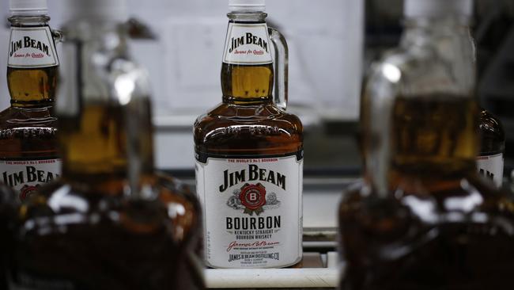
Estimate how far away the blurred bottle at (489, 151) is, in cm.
64.6
